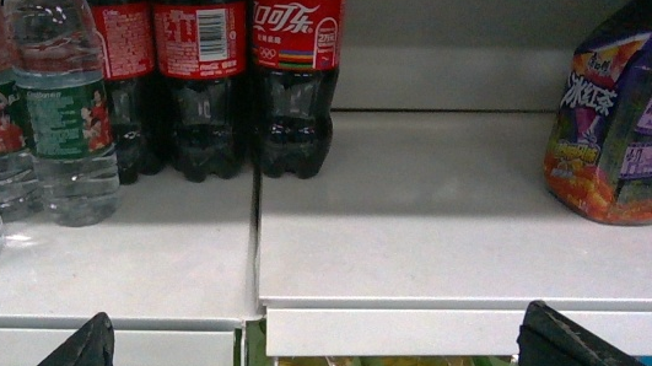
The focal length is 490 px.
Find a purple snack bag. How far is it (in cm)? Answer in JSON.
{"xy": [603, 117], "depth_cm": 36.6}
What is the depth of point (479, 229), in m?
0.390
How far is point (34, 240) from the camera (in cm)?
38.1
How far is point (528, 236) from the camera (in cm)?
38.0
